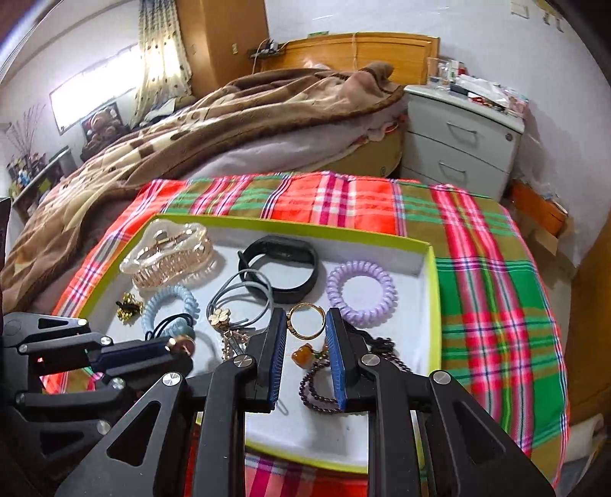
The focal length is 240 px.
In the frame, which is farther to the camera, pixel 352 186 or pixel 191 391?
pixel 352 186

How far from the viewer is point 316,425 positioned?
0.112 meters

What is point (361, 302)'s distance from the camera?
0.165 meters

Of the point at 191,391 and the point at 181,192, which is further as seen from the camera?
the point at 181,192

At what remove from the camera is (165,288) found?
0.593ft

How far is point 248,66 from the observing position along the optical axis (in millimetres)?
1417

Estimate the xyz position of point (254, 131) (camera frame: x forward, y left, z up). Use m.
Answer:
(0.475, 0.114, 0.285)

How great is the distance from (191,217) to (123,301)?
115 millimetres

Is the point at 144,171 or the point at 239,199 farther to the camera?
the point at 144,171

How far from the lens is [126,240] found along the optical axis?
253 mm

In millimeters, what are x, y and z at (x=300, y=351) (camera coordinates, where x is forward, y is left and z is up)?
(140, 2, -60)

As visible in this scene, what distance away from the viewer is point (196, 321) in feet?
0.541

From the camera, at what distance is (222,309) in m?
0.173

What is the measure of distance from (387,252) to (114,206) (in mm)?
523

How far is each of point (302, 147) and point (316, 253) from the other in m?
0.422

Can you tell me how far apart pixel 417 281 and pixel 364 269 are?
0.146 feet

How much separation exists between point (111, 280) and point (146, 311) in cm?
6.5

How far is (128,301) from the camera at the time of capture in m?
0.169

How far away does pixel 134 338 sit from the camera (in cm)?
15.7

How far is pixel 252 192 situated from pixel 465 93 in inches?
33.84

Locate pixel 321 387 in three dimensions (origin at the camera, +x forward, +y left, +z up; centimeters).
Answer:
(12.7, -1.1, -8.0)

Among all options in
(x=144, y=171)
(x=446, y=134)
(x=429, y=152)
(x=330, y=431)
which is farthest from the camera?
(x=429, y=152)

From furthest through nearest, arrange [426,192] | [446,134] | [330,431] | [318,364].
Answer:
[446,134] → [426,192] → [318,364] → [330,431]
